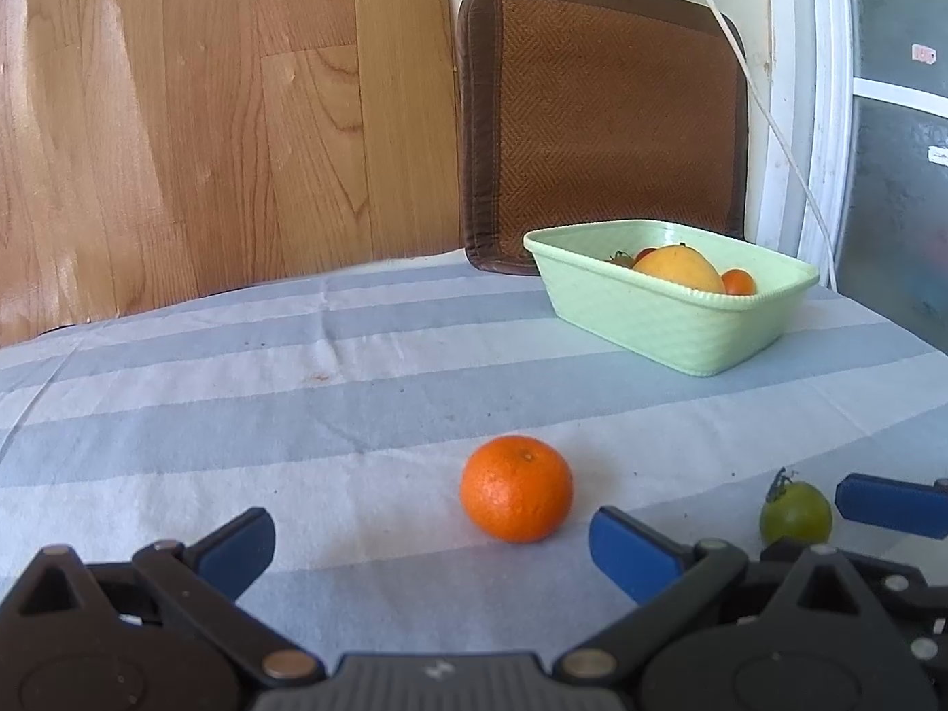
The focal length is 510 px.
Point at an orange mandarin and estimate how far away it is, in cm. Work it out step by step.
Location: (516, 489)
Edge pixels: (459, 489), (573, 489)
Size in pixels = 573 - 459 = 114 px
Physical size ≈ 3.8 cm
Distance from the camera = focal length × physical size / size in pixels = 510 × 3.8 / 114 = 17.0 cm
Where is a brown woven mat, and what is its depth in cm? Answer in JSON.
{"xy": [603, 111], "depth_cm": 44.8}
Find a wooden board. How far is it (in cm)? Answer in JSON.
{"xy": [155, 118], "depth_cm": 36.3}
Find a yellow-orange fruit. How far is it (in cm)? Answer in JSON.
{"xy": [679, 270], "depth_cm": 25.0}
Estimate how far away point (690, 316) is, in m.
0.234
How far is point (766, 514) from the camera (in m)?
0.148
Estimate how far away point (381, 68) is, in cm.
39.4
